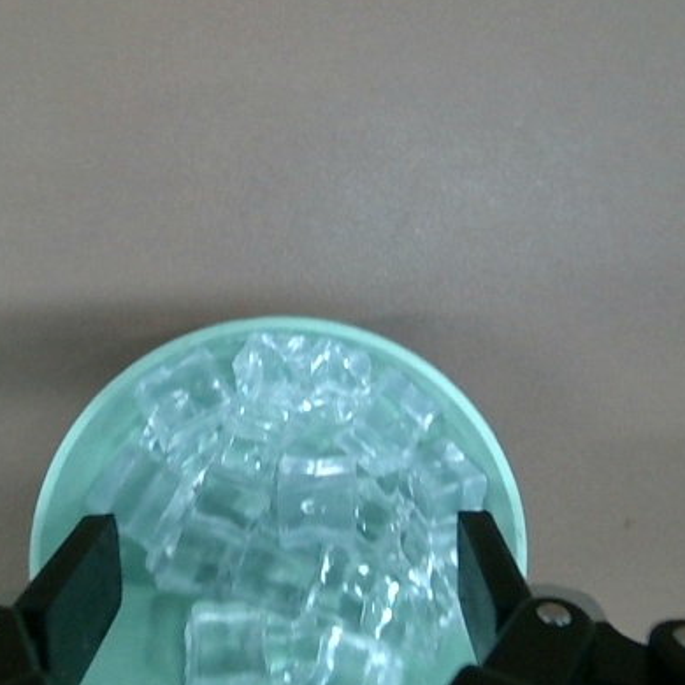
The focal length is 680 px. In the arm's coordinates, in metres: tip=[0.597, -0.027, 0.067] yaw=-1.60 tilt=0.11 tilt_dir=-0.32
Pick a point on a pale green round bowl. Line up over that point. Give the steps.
Pale green round bowl: at (139, 663)
Spot straight below the gripper: (290, 486)
Error right in the image ≈ -0.045 m
Error up in the image ≈ -0.049 m
Image right, in the arm's axes = (cos(yaw), sin(yaw)) = (cos(-1.60), sin(-1.60)) = (-0.029, -1.000)
Image up, in the arm's axes = (-sin(yaw), cos(yaw)) = (1.000, -0.029)
Move = error right * image right + error up * image up = -0.045 * (-0.029, -1.000) + (-0.049) * (1.000, -0.029) = (-0.048, 0.046) m
New position = tip + move = (0.597, -0.027) + (-0.048, 0.046) = (0.549, 0.019) m
Distance to move = sqrt((-0.048)^2 + 0.046^2) = 0.066 m
Lined up to begin with (within 0.02 m)? 0.066 >= 0.02, so no
